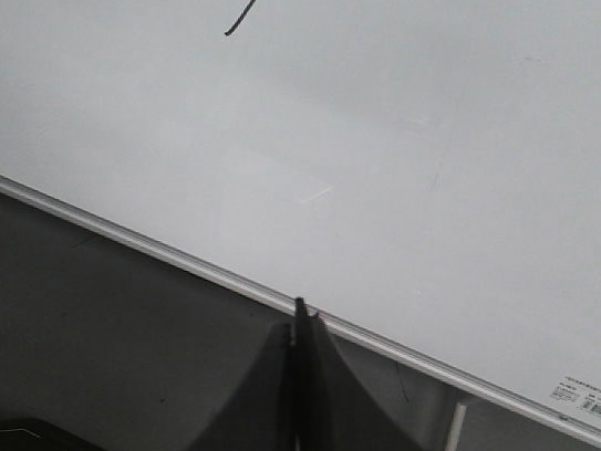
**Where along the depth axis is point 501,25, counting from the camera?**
32 centimetres

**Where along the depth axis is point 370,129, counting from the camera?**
37 centimetres

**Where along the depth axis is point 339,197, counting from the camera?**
41 centimetres

